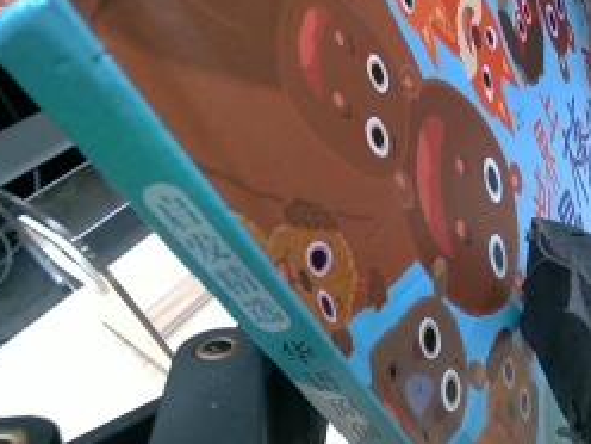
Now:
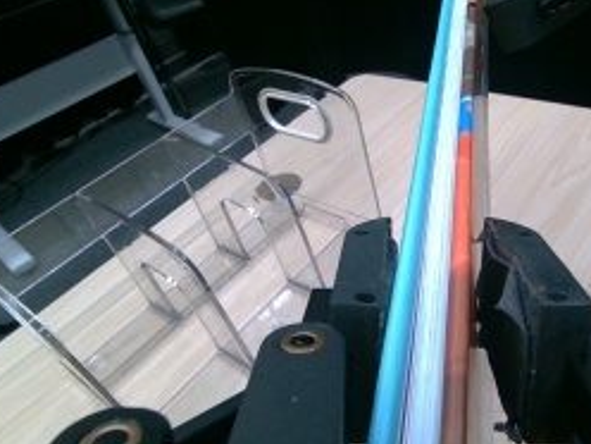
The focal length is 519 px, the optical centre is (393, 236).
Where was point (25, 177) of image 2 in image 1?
[70, 196]
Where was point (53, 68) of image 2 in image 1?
hidden
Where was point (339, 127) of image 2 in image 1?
hidden
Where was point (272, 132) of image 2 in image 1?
hidden
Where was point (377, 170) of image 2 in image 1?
hidden
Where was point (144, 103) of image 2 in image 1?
hidden
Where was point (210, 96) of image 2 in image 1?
hidden
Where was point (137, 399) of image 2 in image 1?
hidden
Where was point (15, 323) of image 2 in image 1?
hidden
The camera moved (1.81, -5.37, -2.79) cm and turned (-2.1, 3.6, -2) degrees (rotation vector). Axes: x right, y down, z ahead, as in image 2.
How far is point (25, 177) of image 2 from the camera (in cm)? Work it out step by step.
Match in image 1: (70, 196)
Lens distortion: small
With the camera's turn undone = (70, 196) rotated by (2.1, -3.6, 2) degrees = (23, 162)
Parallax in y = 162 - 177 = -15 px
Pixels from centre = 162 - 236 = -74 px
Depth = (focal length * move down - pixels from centre * move ahead) / parallax = (519 * (-5.37) - (-74) * (-2.79)) / (-15) = (-2787.03 - 206.46) / (-15) = -2993.49 / (-15) = 199.6 cm
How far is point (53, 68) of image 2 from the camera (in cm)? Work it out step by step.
Match in image 1: hidden, so can't triangulate
Estimated depth ~ 181.6 cm
